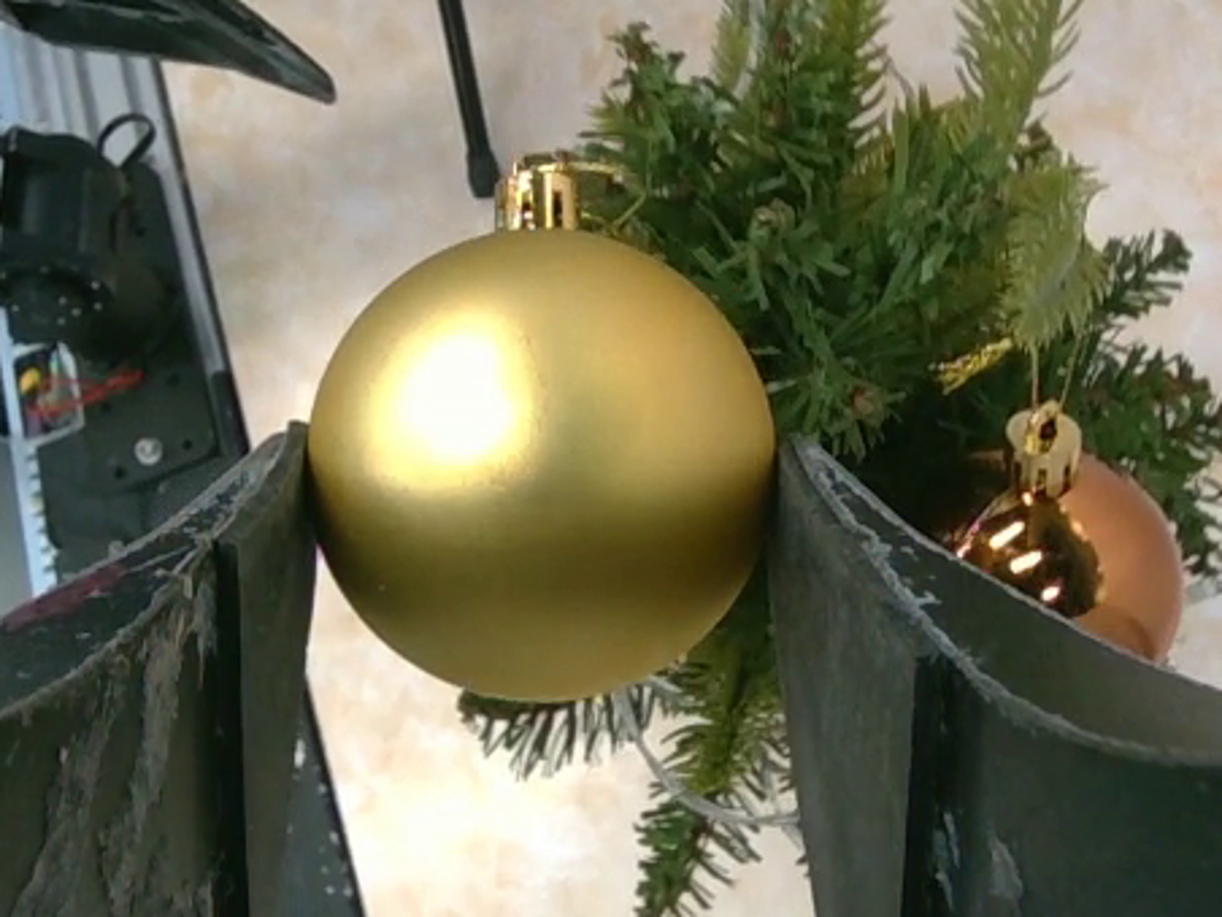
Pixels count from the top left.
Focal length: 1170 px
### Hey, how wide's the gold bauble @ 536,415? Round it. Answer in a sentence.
The real width of the gold bauble @ 536,415 is roughly 0.05 m.

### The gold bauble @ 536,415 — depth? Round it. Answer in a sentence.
The camera sees the gold bauble @ 536,415 at a depth of 0.12 m.

